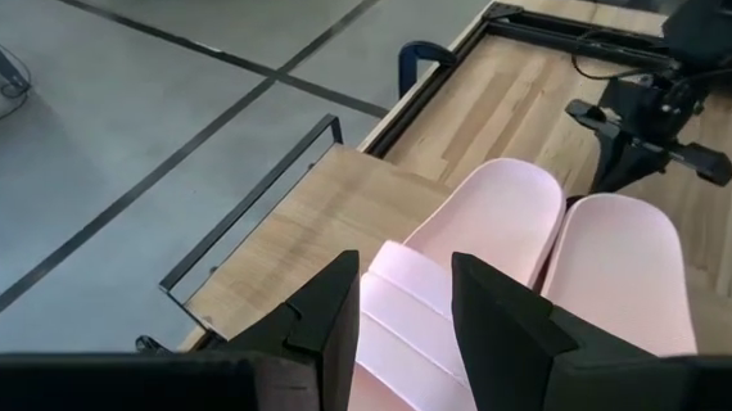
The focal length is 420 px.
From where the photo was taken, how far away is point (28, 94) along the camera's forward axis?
7.932 ft

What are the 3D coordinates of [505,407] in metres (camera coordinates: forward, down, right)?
(0.073, 0.036, 0.025)

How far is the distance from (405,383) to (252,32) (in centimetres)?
276.1

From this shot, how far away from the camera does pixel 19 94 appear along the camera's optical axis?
7.970 feet

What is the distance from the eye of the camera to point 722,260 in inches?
17.59

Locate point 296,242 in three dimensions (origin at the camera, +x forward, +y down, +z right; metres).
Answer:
(0.341, 0.030, -0.057)

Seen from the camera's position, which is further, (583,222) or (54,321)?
(54,321)

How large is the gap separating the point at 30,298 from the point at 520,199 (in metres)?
1.876

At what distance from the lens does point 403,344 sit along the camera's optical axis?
0.233 metres

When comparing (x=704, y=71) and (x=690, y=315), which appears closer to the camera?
(x=690, y=315)

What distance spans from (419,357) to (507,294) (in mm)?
163

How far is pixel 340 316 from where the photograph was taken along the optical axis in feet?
0.232

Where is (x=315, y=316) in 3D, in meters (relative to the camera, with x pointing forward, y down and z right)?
(0.068, 0.018, -0.008)

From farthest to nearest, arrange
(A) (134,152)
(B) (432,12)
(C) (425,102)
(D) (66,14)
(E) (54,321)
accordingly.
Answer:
(D) (66,14) → (B) (432,12) → (A) (134,152) → (E) (54,321) → (C) (425,102)

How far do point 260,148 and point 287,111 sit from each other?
0.275 m

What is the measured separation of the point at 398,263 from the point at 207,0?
326.2cm

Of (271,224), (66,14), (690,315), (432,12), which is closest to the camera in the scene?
(690,315)

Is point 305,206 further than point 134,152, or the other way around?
point 134,152

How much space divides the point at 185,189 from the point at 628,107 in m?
1.768

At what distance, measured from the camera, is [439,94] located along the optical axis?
0.678 meters

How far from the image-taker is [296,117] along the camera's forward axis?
205.7cm

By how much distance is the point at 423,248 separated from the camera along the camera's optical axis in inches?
11.93

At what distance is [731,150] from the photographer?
1.776 ft
